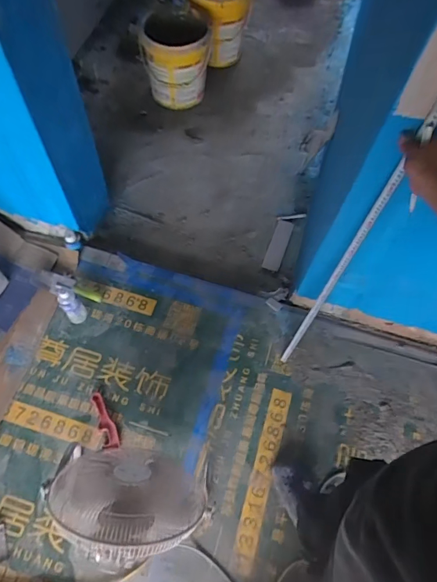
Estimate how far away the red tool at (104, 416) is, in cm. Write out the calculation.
Opposite edges: (98, 390), (112, 448)
True size across the line of sight ≈ 19.6 cm
Size in pixels = √((112 − 98)² + (448 − 390)²) = 60 px
Focal length ≈ 410 px
Depth = focal length × true size / size in pixels = 410 × 19.6 / 60 = 133.9 cm
